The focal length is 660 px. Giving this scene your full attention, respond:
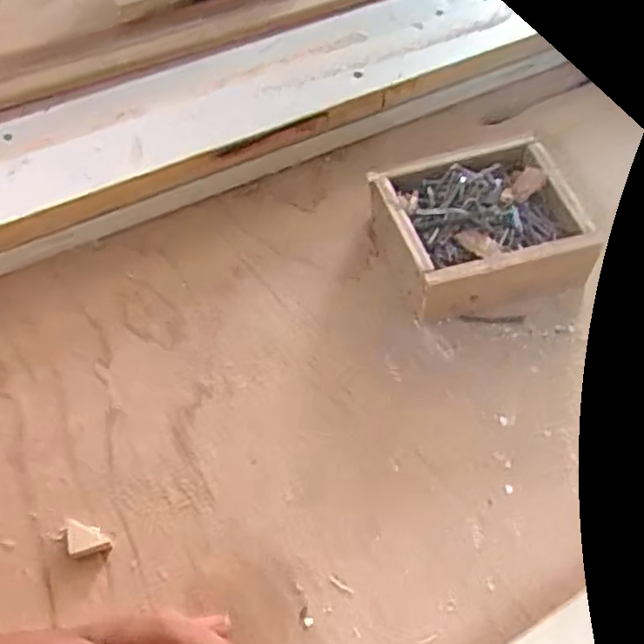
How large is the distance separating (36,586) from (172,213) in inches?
8.95

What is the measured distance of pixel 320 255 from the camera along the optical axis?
0.407m

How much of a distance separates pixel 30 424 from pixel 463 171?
280mm

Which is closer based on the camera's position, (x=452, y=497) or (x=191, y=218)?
(x=452, y=497)

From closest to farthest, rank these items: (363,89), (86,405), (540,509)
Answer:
1. (540,509)
2. (86,405)
3. (363,89)

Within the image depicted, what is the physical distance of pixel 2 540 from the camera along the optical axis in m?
0.314

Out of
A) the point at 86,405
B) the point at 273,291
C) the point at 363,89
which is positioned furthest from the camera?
the point at 363,89

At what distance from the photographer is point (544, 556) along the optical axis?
0.307 meters

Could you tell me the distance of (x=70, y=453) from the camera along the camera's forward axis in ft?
1.108

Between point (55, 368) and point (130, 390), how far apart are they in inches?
1.81

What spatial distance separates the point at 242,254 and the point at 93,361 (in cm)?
11.0

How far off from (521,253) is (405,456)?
126mm

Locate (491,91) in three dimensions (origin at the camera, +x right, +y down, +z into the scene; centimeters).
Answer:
(12.5, -17.0, 49.2)

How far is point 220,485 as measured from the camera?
326 millimetres

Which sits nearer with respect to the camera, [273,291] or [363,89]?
[273,291]

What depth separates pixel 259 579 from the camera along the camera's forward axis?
299 millimetres

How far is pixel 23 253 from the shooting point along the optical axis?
0.398 meters

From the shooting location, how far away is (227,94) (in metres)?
0.440

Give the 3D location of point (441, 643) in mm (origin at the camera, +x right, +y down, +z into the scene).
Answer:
(52, 139, 288)

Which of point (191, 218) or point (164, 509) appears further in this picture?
point (191, 218)

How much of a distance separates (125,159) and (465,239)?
0.208 meters

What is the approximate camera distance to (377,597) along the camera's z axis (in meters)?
0.299

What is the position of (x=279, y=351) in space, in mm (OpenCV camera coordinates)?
(-23, 16, 370)
